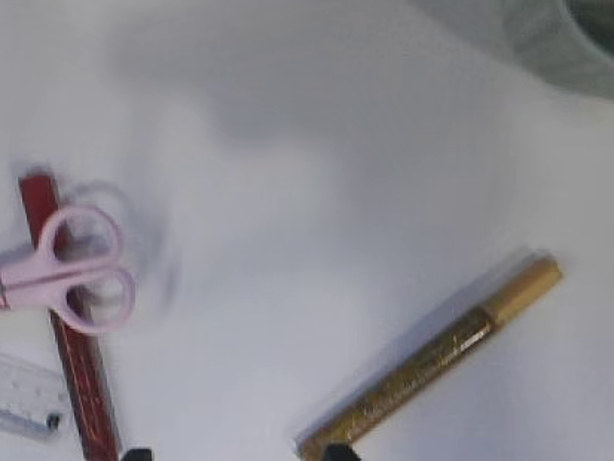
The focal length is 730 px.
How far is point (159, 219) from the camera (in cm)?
30.8
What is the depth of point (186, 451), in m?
0.320
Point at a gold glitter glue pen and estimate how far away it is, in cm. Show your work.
Location: (472, 329)
Edges: (303, 460), (556, 263)
Apparent size = √((556 − 303)² + (460 − 263)²) = 321 px
True size ≈ 12.9 cm
Distance from the camera = focal length × true size / apparent size = 730 × 12.9 / 321 = 29.3 cm
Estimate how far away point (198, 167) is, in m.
0.304
